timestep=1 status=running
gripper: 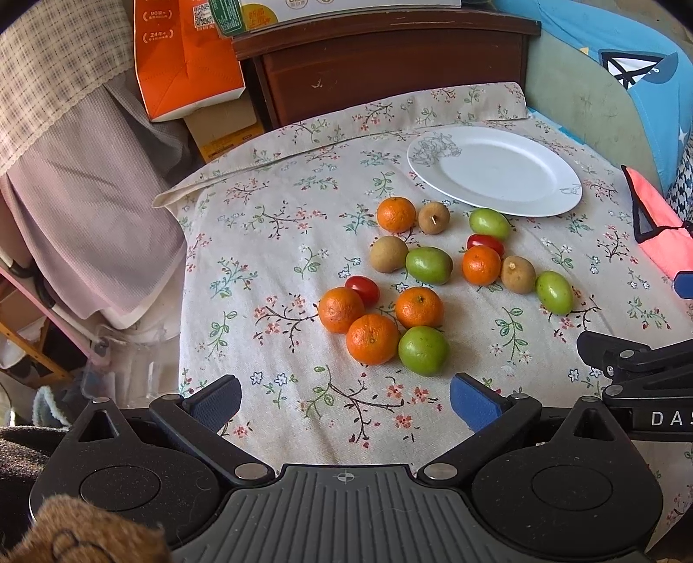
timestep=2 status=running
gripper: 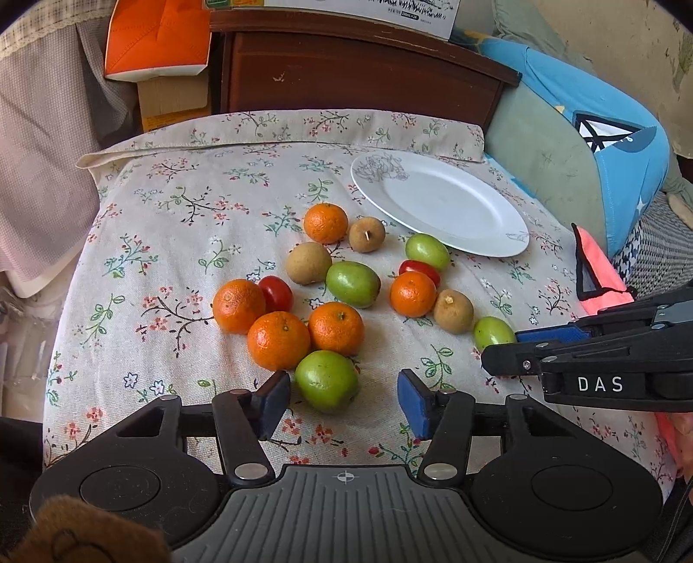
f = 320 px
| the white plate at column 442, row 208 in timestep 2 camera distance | 31.7 cm. |
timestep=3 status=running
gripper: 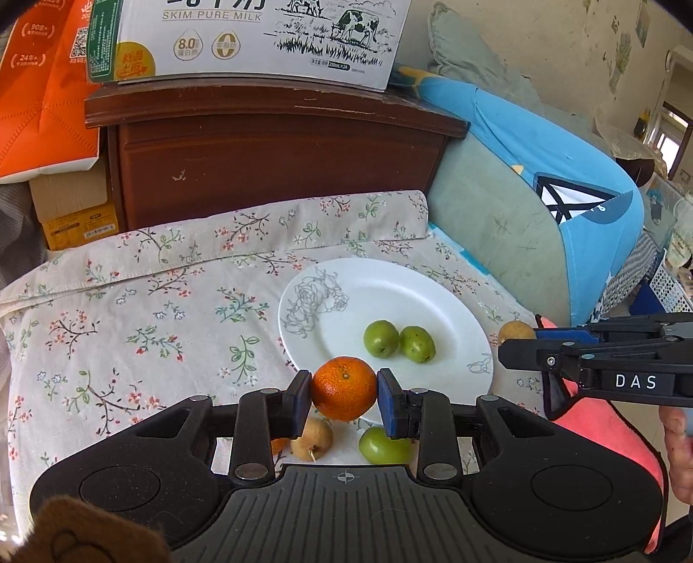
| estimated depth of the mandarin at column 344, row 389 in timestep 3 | 13.8 cm. |
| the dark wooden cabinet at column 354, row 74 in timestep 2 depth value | 36.6 cm. |
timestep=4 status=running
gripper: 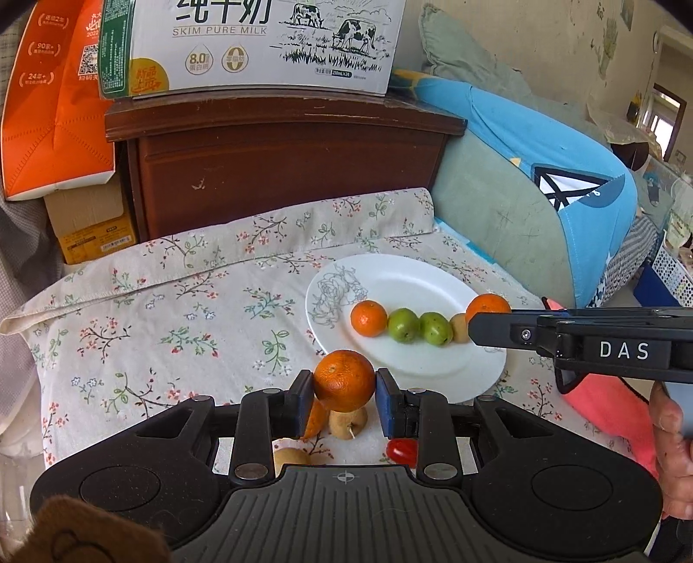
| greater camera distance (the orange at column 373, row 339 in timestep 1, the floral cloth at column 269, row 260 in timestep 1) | The floral cloth. |
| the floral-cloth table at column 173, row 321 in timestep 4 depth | 26.4 cm. |
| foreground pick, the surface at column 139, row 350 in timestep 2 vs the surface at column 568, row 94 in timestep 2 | The surface at column 139, row 350 in timestep 2. |
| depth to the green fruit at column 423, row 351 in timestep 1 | 18.3 cm. |
